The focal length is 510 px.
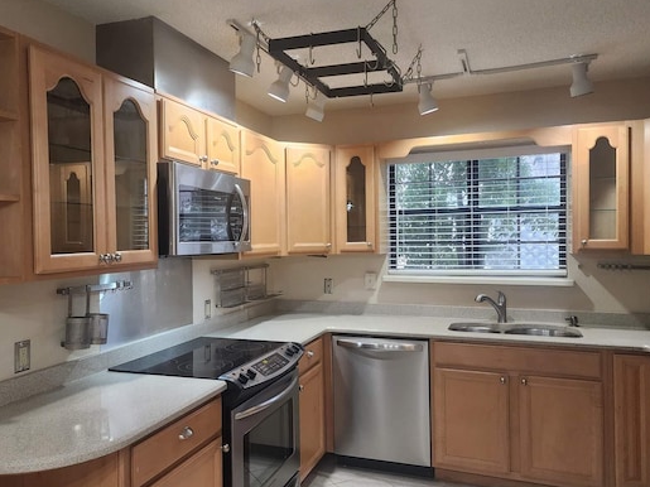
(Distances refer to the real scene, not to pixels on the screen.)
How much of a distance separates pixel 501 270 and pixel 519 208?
45 centimetres

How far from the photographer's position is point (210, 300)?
3171 mm

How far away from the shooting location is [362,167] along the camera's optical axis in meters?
3.77

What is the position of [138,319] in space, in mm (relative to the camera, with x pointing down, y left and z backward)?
(374, 916, -2481)

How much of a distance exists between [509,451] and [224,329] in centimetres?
185

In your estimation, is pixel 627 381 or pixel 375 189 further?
pixel 375 189

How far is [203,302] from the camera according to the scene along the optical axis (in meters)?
3.11

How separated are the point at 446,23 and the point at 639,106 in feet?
5.59

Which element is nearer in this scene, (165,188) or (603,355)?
(165,188)

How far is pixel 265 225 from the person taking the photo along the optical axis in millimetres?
3250

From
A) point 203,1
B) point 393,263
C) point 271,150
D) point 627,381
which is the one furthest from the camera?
point 393,263

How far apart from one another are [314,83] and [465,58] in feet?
3.06

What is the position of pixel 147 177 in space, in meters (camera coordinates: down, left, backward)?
(-0.28, 0.76, -2.17)

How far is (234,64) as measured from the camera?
2217 millimetres

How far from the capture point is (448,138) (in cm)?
356

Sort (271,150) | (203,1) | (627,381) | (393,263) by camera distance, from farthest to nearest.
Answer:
(393,263), (271,150), (627,381), (203,1)

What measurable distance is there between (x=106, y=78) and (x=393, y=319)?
97.6 inches

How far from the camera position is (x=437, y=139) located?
3590 millimetres

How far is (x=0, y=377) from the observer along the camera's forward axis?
6.03 ft

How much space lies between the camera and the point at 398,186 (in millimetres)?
3963

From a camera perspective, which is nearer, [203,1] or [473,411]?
[203,1]

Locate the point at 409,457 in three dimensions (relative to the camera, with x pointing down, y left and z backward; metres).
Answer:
(1.33, -0.52, -3.22)

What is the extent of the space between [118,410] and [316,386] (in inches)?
62.2
